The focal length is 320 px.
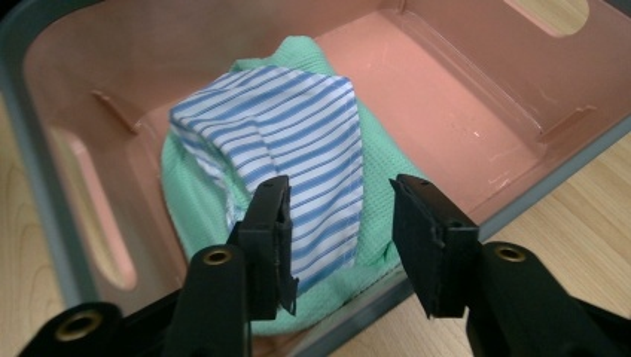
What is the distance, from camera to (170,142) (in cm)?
20.0

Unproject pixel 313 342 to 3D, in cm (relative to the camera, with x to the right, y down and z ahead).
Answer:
(0.0, 4.7, 9.2)

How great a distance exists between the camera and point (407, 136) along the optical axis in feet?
0.725

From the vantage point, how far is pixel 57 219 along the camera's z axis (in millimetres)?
104

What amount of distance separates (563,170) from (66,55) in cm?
22.3

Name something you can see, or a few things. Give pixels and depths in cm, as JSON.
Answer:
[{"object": "green cloth", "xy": [185, 201], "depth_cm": 19.2}]

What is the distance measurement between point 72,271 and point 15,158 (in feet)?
0.586

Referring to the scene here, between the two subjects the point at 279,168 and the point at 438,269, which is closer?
the point at 438,269

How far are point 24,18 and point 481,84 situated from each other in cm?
26.7

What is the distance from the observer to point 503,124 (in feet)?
0.734

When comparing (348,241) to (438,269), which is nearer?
(438,269)

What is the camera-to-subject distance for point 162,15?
0.600 ft

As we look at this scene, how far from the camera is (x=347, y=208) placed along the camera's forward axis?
0.165 metres

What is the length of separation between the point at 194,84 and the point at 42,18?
9.4cm

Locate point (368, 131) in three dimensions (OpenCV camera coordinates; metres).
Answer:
(0.031, -0.027, 0.189)

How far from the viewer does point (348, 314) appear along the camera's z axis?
3.95 inches

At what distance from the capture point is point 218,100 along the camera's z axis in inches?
7.51

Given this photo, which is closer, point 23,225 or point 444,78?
point 23,225
